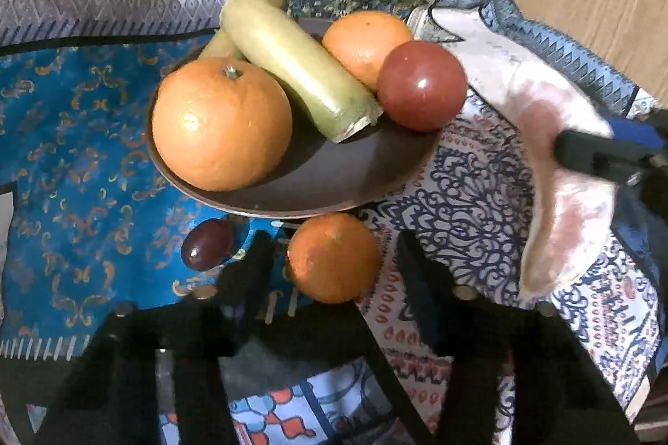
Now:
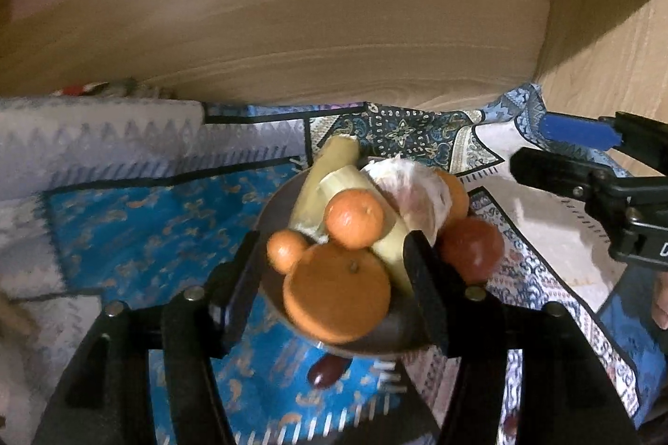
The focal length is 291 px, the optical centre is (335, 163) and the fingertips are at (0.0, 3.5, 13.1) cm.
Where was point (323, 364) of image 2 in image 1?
[200, 231]
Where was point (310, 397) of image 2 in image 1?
[189, 284]
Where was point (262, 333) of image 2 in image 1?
[147, 199]
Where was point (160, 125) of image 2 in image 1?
out of view
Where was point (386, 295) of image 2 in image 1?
[282, 114]
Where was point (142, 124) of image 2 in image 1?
out of view
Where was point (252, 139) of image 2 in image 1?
[174, 12]
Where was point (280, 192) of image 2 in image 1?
[194, 53]
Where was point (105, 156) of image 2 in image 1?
[16, 17]
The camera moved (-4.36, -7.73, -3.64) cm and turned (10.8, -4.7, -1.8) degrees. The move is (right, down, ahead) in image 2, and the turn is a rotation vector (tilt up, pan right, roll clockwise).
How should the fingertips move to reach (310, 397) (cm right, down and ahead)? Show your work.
Same point in image 1: (189, 284)
Lens distortion: too large to triangulate
Estimated depth ~ 14.1 cm
Right of the camera ~ -1.6 cm
Down from the camera ~ 15.1 cm
Offset = (right, down, depth) - fingertips = (-1.6, 15.1, 14.1) - (0.0, 3.5, 13.1) = (-1.6, 11.6, 1.0) cm
Would the fingertips close on that exact spot? no
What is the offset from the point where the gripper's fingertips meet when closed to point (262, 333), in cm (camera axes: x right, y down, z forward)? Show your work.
Same point in image 1: (147, 199)
Lens distortion: too large to triangulate
Estimated depth ~ 17.7 cm
Right of the camera ~ -5.2 cm
Down from the camera ~ 12.2 cm
Offset = (right, down, depth) - fingertips = (-5.2, 12.2, 17.7) - (0.0, 3.5, 13.1) = (-5.2, 8.7, 4.6) cm
Would the fingertips close on that exact spot? no
